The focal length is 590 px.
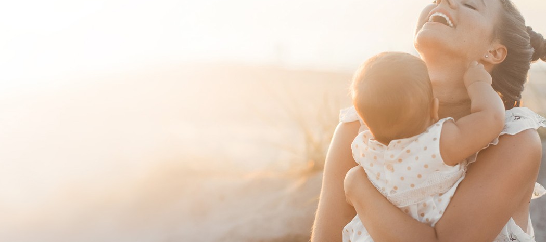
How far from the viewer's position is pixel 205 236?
584 cm

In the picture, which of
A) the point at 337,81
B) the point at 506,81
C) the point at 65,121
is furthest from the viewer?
the point at 337,81

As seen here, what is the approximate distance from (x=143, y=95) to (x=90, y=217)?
9.06 m

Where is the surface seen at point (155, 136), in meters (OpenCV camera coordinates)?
(-1.85, 0.24, 9.44)

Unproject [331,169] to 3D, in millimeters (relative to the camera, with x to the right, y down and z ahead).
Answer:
(265, 219, 2651)

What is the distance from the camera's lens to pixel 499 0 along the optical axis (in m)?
2.73

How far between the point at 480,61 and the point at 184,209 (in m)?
4.24

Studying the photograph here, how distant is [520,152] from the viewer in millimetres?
2290

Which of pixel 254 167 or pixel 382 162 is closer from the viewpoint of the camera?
pixel 382 162

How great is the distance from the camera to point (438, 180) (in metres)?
2.30

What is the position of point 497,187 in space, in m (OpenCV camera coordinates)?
(0.86, 0.26, 2.24)

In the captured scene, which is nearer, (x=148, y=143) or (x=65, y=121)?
(x=148, y=143)

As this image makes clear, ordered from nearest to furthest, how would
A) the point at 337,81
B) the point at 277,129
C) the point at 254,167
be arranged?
the point at 254,167
the point at 277,129
the point at 337,81

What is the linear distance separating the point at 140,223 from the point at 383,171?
4578 mm

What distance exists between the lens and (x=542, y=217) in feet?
15.8

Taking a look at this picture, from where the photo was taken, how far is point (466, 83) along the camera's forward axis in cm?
248

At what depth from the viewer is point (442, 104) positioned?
2681 mm

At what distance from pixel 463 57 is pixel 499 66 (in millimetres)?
323

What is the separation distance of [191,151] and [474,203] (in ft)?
17.7

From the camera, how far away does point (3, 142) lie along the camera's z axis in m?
10.6

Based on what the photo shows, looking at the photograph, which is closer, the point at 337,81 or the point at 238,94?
the point at 238,94

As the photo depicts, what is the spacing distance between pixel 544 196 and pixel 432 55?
2.86m

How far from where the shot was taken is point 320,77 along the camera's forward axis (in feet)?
79.2
